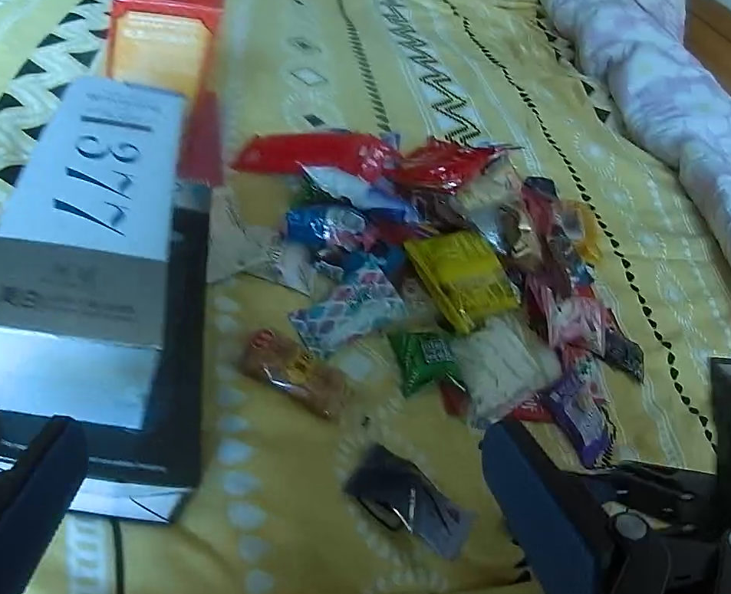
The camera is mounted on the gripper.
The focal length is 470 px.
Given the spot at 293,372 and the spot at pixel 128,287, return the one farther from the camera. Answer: The spot at 293,372.
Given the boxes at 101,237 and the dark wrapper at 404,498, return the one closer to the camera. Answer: The boxes.
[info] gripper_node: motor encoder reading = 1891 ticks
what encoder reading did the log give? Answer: 1891 ticks
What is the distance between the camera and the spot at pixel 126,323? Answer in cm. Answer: 12.1cm.
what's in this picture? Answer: a pile of colorful wrapped packets on a yellow patterned cloth, with some boxes on the left and dark gripper fingers at the bottom.
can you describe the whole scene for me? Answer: a heap of small shiny packets in red, blue, yellow, green and purple sits on a yellow patterned bedspread. on the left there's a white and grey box with 1377 on it, along with a dark box and a red and orange package. a pale floral blanket is bunched up at the top right, and dark gripper fingers poke in from the bottom.
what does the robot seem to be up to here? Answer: it looks like it's picking up or sorting small wrapped packets from a pile on a bed.
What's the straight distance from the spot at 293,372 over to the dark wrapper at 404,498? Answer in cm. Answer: 10.2cm.
